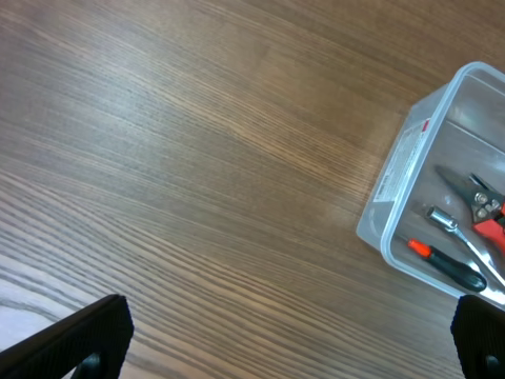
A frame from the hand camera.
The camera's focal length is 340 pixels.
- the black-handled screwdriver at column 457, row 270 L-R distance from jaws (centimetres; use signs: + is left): -17.3
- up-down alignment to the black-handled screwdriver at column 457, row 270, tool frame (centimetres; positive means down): 16.3
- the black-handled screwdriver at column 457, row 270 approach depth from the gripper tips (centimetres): 21.8
